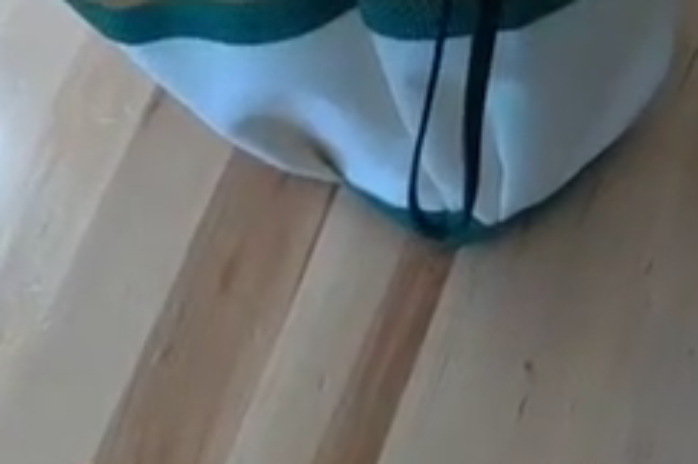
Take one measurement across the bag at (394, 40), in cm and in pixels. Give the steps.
Real size: about 13.8 cm
Edges: (113, 40), (673, 40)
Apparent size = 673 - 113 = 560 px
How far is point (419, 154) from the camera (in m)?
0.227
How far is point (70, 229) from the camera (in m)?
0.344
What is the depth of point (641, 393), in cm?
24.5
